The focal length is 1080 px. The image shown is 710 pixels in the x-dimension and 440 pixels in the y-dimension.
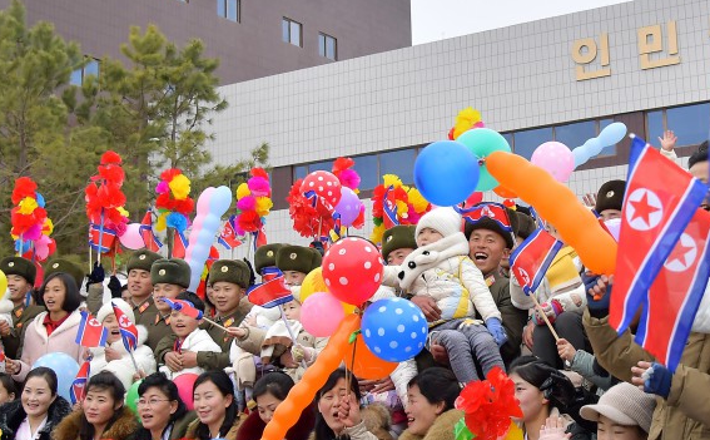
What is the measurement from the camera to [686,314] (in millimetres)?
2954

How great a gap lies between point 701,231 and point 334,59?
109 ft

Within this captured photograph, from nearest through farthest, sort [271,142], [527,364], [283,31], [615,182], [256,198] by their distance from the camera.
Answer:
[527,364], [615,182], [256,198], [271,142], [283,31]

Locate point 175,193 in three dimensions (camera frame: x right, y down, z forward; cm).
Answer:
(-153, -22, 932)

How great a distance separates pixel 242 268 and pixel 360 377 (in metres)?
2.07

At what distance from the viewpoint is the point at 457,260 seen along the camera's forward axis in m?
5.51

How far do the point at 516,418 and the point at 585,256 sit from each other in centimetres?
83

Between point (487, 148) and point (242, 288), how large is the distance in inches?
89.0

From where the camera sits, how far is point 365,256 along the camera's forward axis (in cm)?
468

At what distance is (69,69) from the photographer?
57.0 ft

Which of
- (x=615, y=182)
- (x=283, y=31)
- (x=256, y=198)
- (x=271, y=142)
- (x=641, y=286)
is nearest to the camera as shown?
(x=641, y=286)

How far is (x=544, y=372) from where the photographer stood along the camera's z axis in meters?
4.39

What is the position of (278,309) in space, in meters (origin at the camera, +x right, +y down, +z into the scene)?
(-0.45, 0.53, 6.46)

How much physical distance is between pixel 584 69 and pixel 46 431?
52.0 ft

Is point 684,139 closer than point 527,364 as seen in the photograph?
No

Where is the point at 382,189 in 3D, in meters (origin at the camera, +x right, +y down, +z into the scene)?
(0.21, -0.23, 8.41)

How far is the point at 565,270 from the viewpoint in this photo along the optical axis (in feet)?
16.9

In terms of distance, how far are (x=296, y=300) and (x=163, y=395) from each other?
0.89 m

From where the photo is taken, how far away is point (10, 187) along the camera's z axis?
54.1 ft

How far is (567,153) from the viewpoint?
18.6 ft

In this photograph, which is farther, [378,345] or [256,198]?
[256,198]

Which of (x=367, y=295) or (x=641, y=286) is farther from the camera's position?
(x=367, y=295)

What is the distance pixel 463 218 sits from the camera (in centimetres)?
625
